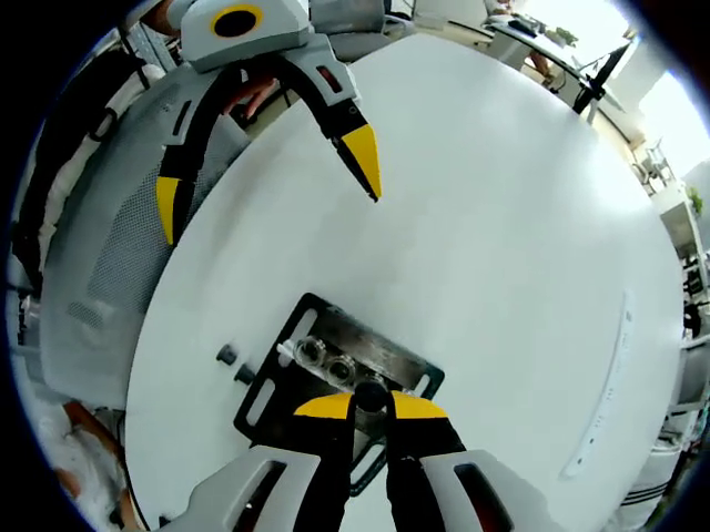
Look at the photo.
### From the camera's point of view, is the stopper at (372, 395) or point (521, 339) farther away? Reply in plain English.
Point (521, 339) is more distant.

### In terms of distance to the camera, which is greater: point (547, 160) or point (499, 297)? Reply in plain English.
I think point (547, 160).

### the camera and point (391, 99) less than 500 mm apart? (yes/no)
yes

### how far away is point (518, 444) from the camera in this shot
Roughly is fine. Reply in plain English.
Close to 170 mm.

### Measure how far the stopper at (372, 395) and point (521, 339) are from each other. Roughly is fine. Reply in plain English.
About 172 mm, straight-line.

### Tell me the distance from the viewpoint to point (280, 283). Roughly is fine. Reply in plain English.
Around 205 mm.

### What's the range from the camera to point (499, 292)? Roughly is fine. Reply in plain English.
Its depth is about 203 mm.

